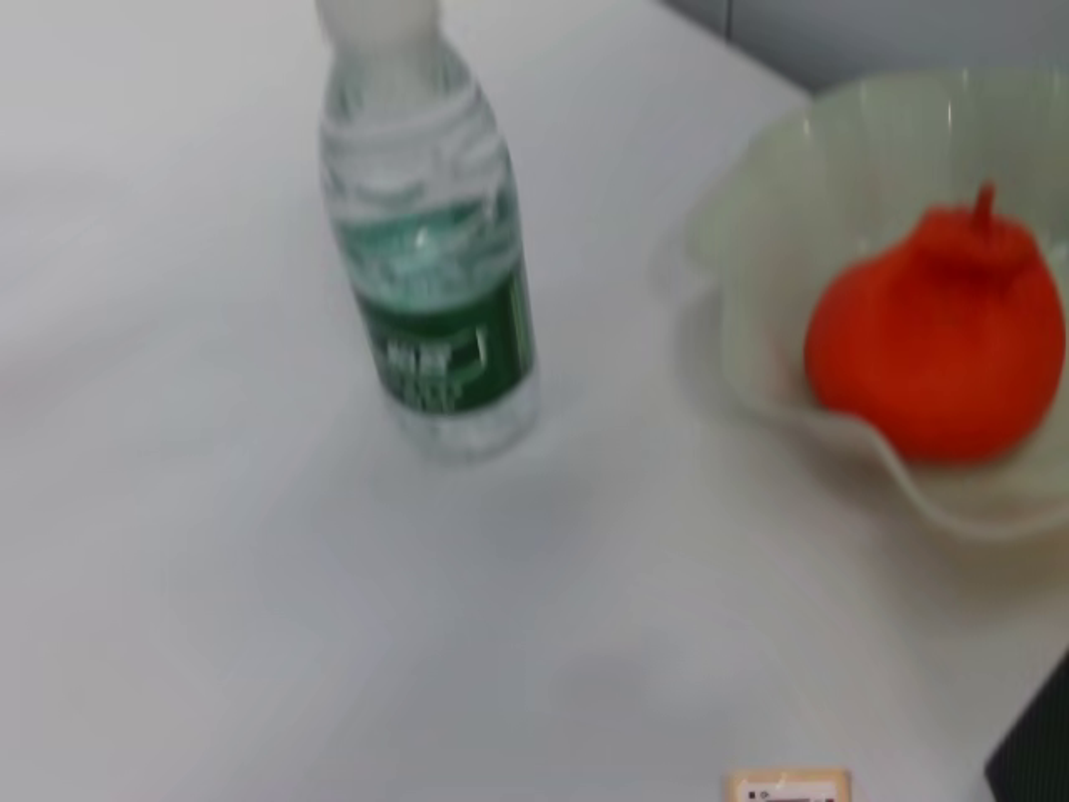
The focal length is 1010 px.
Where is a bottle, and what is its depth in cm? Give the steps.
Location: (430, 266)
Opposite edges: (335, 240), (518, 210)
Size in pixels = sqrt((518 - 335)**2 + (240 - 210)**2) = 185 px
Real size ~ 5.7 cm
Depth = focal length * real size / size in pixels = 1010 * 5.7 / 185 = 31.1 cm
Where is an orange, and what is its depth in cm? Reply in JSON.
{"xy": [934, 353], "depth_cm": 33.5}
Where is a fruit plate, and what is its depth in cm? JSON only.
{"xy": [752, 253], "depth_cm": 38.3}
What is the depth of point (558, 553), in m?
0.35
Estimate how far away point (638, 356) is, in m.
0.41
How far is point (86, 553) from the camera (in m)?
0.37
